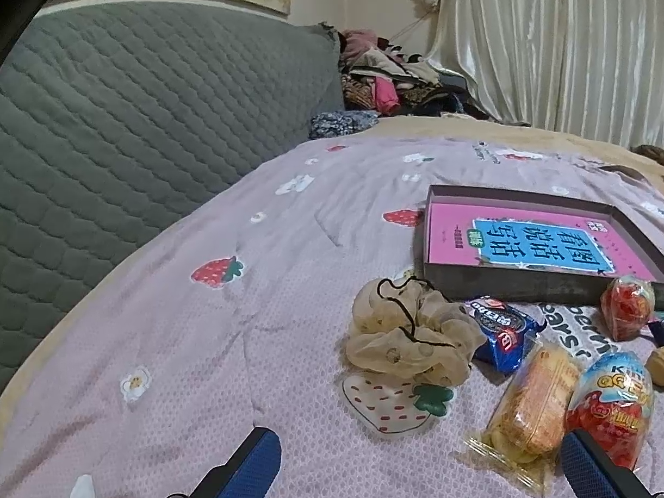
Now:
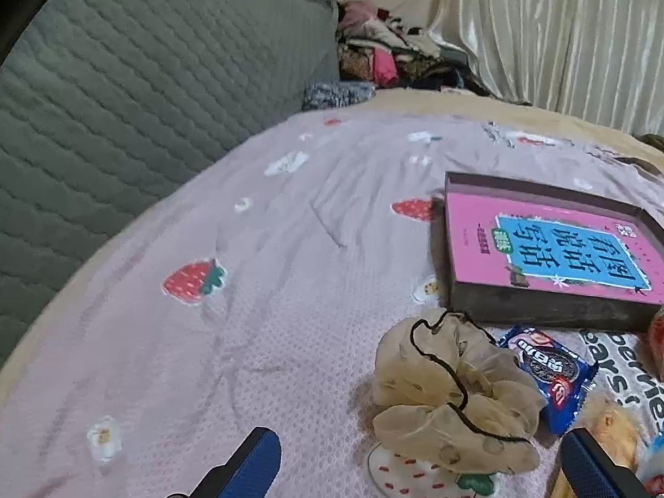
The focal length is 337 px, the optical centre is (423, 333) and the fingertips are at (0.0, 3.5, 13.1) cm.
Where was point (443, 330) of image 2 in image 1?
[407, 292]
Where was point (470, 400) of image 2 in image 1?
[418, 329]
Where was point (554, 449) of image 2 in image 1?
[502, 386]
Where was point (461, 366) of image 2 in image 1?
[419, 316]
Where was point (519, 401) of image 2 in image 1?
[462, 335]
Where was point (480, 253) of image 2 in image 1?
[454, 247]
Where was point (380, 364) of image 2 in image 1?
[356, 313]
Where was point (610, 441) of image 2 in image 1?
[547, 373]
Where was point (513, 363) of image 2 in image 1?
[459, 310]
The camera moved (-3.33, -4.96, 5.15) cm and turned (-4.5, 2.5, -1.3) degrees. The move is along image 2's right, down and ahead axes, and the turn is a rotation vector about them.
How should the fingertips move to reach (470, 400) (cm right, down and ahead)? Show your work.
In image 1: (418, 329)
Lens distortion: small
Without the rotation = (418, 329) rotated by (4.5, -2.5, 1.3) degrees = (404, 302)
Shift in y = 302 − 400 = -98 px
Pixels from centre = 302 − 333 = -31 px
Depth = (focal length × move down − pixels from centre × move ahead) ÷ shift = (337 × (-4.96) − (-31) × 5.15) ÷ (-98) = (-1671.52 − (-159.65)) ÷ (-98) = -1511.87 ÷ (-98) = 15.4 cm
Right of the camera = (x − centre x) × depth ÷ focal length = (470 − 423) × 15.4 ÷ 337 = 2.1 cm
Down from the camera = (y − centre y) × depth ÷ focal length = (400 − 333) × 15.4 ÷ 337 = 3.1 cm
From the fingertips = (right, down, depth) − fingertips = (2.1, 3.1, 15.4) − (0.0, 3.5, 13.1) = (2.1, -0.4, 2.3) cm
Between the fingers? no
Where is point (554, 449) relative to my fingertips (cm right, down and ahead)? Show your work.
In image 1: (502, 386)
Lens distortion: too large to triangulate
Depth by eye ≈ 18.1 cm
Right of the camera ≈ 7.8 cm
Down from the camera ≈ 6.9 cm
From the fingertips = (right, down, depth) − fingertips = (7.8, 6.9, 18.1) − (0.0, 3.5, 13.1) = (7.8, 3.4, 5.0) cm
Between the fingers? no
